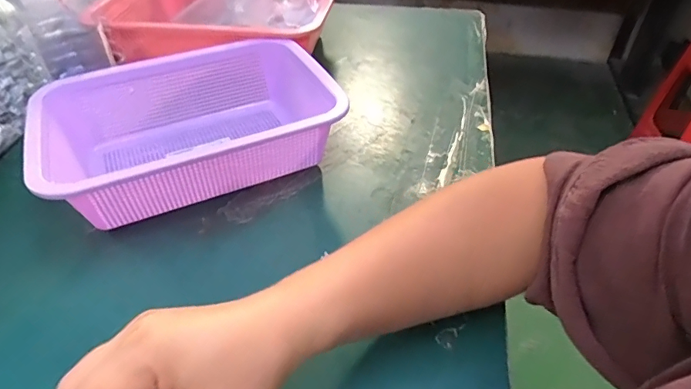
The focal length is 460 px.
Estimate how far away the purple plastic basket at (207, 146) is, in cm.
45.4
